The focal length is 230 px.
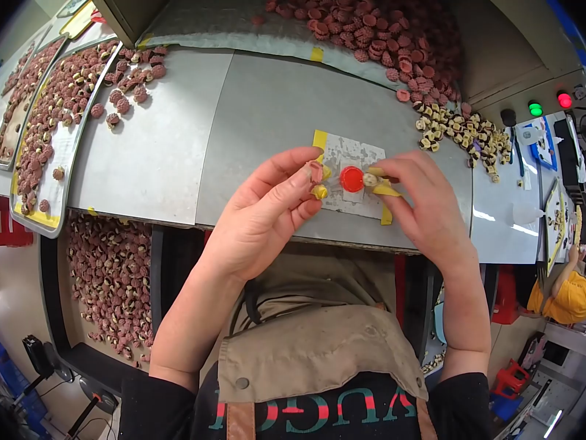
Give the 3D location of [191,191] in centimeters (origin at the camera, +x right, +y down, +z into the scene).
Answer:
(-11.4, -3.3, 23.4)

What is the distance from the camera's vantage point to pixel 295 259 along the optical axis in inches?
15.18

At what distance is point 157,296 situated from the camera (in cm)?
29.6

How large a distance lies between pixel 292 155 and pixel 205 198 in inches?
4.39

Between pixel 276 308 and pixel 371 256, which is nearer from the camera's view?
pixel 276 308

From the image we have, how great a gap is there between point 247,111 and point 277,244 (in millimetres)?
159

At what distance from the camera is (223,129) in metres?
0.24

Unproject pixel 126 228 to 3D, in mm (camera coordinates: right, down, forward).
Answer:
(-358, 16, 387)

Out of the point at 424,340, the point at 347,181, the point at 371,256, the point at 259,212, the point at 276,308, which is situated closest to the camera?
the point at 259,212

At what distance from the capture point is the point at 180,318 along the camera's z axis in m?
0.21

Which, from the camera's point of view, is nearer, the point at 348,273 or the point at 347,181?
the point at 347,181

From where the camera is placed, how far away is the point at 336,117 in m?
0.26

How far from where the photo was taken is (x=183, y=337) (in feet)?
0.69

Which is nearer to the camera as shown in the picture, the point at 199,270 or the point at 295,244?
the point at 199,270

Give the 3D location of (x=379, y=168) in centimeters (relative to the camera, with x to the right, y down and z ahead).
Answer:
(8.2, -4.9, 20.0)

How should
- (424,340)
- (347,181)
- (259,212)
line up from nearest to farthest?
(259,212) < (347,181) < (424,340)

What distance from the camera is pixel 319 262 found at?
38.7 centimetres

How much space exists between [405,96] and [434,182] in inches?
6.73

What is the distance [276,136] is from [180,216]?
14.2cm

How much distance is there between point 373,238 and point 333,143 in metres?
0.12

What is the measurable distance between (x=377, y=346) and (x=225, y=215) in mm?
185

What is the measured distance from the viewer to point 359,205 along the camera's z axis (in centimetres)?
25.6

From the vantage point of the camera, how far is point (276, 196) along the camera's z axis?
181 mm
